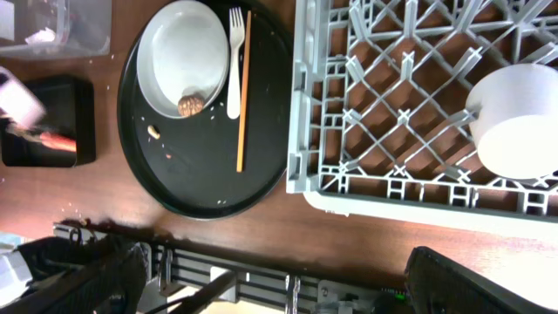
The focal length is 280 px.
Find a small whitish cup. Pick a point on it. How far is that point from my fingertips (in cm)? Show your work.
Where the fingertips would meet: at (275, 260), depth ≈ 9.5 cm
Small whitish cup: at (514, 96), depth ≈ 22.4 cm
Ahead = object depth − fingertip depth = 22.4 − 9.5 = 12.9 cm
Right of the fingertips ≈ 19.1 cm
Down from the fingertips ≈ -8.3 cm
Total distance = √(ahead² + right² + down²) = √(12.9² + 19.1² + (-8.3)²) = 24.5 cm
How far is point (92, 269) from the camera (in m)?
0.07
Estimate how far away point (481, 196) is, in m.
0.32
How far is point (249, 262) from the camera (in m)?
0.44
